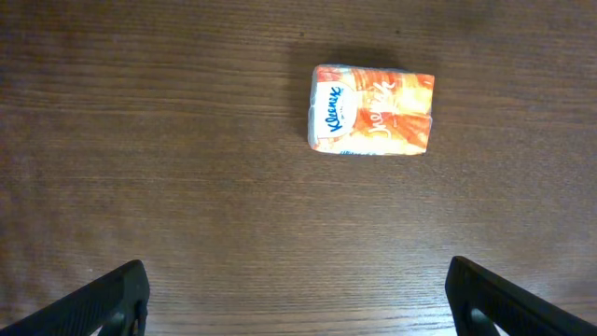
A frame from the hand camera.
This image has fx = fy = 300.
Of the spot at (507, 319) and the spot at (93, 251), which one is farther from the camera?
=> The spot at (93, 251).
Q: distance between the spot at (93, 251) and the spot at (506, 155)? In inches, please.
=> 12.1 inches.
What's the depth of the spot at (172, 113) in this frame? In inches, please.
=> 8.1 inches.
